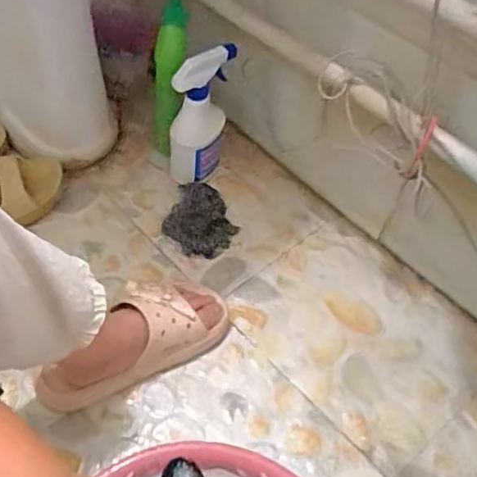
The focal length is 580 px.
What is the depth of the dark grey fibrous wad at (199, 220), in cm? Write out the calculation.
Edge pixels: (172, 206), (231, 242)
Actual size ≈ 10.3 cm
Size in pixels = √((231 - 172)² + (242 - 206)²) = 69 px
Depth = focal length × actual size / size in pixels = 580 × 10.3 / 69 = 86.6 cm
